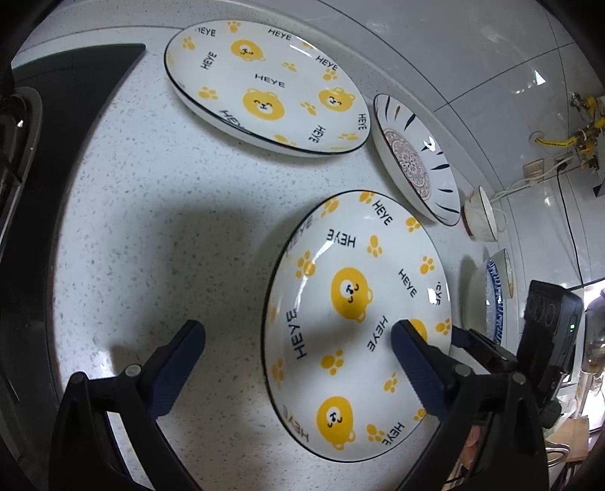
Need depth of point column 482, row 134 from the camera.
33.2 cm
Need depth of point column 280, row 181 from the camera.
16.0 cm
Need depth of point column 314, row 201 from the camera.
17.2 cm
Need depth of the pale speckled bowl seen at column 482, row 215 from the camera.
32.1 cm
Need depth of the counter seen at column 151, row 227 from the camera.
10.9 cm
Need depth of the blue-patterned bowl seen at column 495, row 298 from the camera.
31.8 cm
